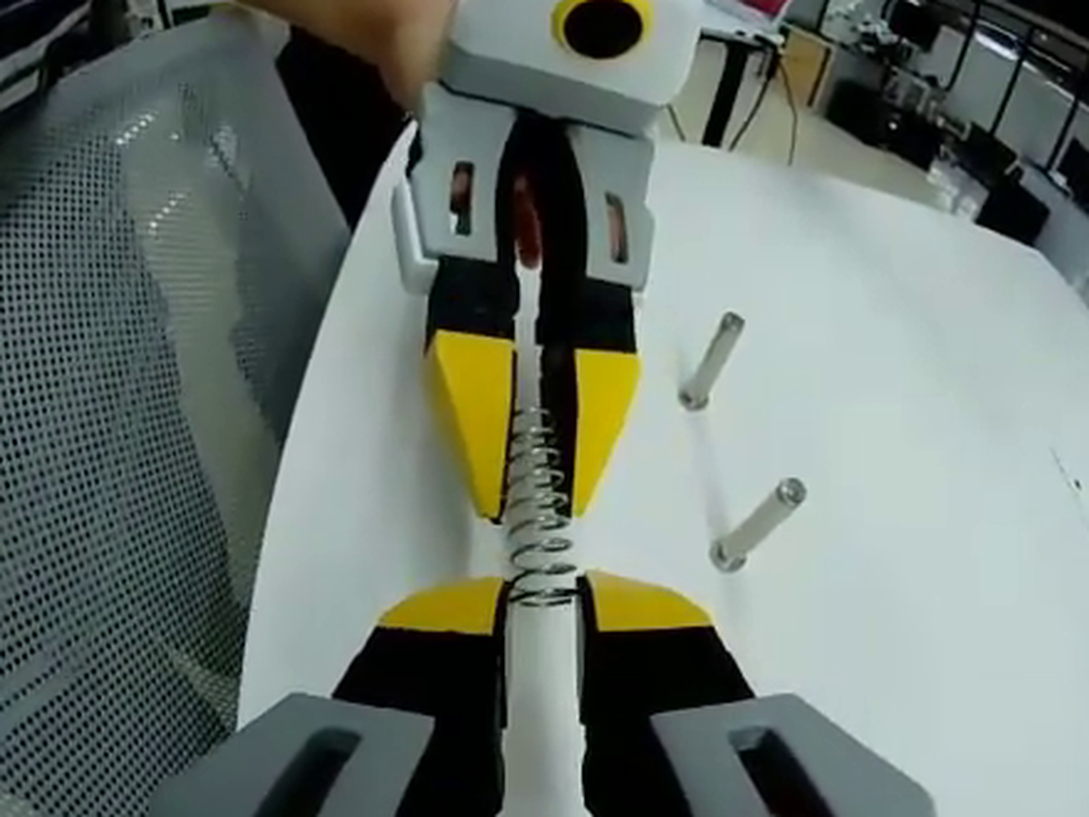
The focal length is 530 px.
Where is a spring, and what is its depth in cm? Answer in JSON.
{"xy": [535, 501], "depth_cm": 13.0}
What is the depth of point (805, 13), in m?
3.827
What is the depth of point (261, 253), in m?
0.262
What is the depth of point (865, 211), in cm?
52.5
